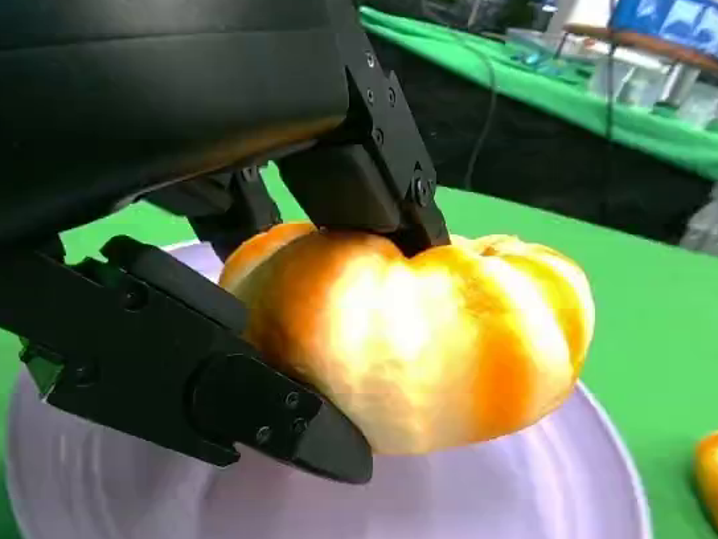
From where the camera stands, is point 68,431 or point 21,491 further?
point 68,431

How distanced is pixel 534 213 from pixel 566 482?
0.33 metres

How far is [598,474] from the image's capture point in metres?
0.18

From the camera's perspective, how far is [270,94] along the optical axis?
0.07 m

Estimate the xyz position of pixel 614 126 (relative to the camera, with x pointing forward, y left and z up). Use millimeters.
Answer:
(758, -374, 210)

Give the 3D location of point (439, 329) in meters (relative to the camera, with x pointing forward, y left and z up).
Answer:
(0.113, -0.017, -0.013)

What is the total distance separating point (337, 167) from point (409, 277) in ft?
0.10

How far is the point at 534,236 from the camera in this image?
423mm

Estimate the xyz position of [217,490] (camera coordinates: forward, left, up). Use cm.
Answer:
(15.2, 4.1, -6.5)

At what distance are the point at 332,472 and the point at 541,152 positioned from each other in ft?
2.49

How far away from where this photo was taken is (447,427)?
117 mm

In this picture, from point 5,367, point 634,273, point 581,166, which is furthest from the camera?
point 581,166

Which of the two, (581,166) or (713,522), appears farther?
(581,166)

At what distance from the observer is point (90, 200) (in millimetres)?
61

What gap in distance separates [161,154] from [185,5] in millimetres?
19

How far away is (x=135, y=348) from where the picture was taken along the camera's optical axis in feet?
0.27

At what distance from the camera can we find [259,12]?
0.07 m

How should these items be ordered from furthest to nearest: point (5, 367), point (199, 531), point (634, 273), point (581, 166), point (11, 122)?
point (581, 166), point (634, 273), point (5, 367), point (199, 531), point (11, 122)

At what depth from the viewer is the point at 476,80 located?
28.96 inches

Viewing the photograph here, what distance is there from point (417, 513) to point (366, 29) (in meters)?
0.68

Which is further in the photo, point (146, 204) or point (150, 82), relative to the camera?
point (146, 204)

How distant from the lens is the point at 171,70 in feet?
0.20

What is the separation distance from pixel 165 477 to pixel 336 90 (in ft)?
0.41
